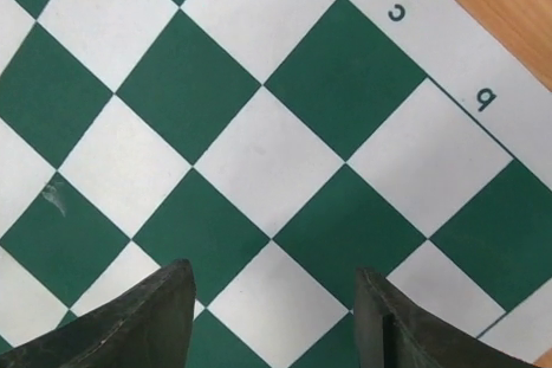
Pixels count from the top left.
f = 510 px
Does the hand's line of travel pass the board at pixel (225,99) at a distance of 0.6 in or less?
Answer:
No
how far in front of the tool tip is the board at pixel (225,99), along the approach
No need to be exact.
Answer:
0.05 m
